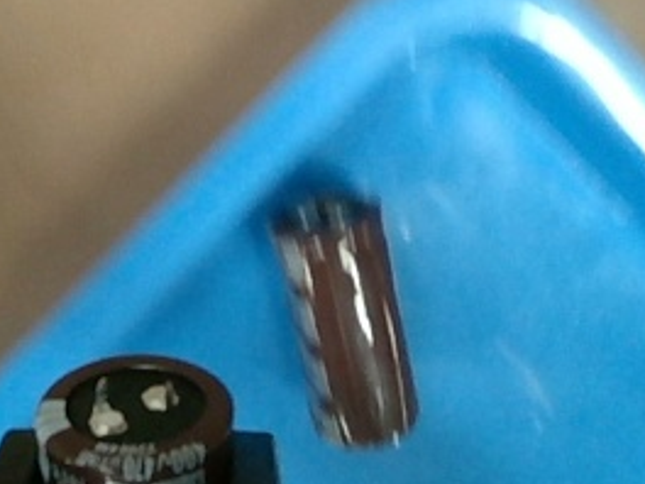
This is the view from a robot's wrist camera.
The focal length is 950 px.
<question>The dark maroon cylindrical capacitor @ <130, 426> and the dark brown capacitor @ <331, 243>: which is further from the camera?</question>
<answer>The dark brown capacitor</answer>
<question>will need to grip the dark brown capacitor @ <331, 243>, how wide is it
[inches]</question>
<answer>1 inch</answer>
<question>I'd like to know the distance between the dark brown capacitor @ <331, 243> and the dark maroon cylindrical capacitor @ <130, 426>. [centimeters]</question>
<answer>10 centimeters</answer>
